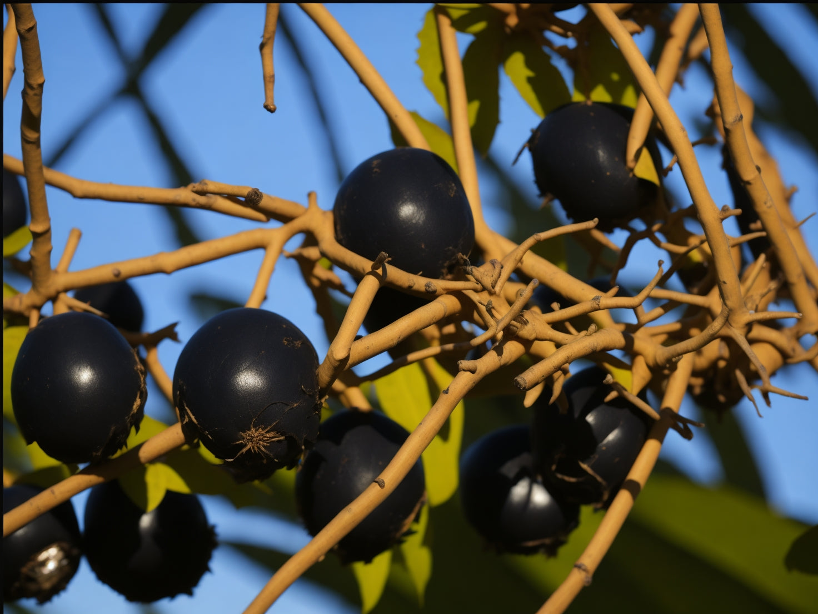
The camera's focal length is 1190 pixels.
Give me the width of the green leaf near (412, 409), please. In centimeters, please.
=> 0.7 cm.
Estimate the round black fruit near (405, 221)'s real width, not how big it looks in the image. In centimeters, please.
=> 1.4 cm.
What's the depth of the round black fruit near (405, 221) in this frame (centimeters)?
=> 11.6 cm.
